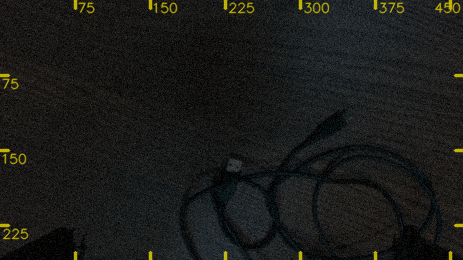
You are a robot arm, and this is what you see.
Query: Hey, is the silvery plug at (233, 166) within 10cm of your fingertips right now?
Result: Nope.
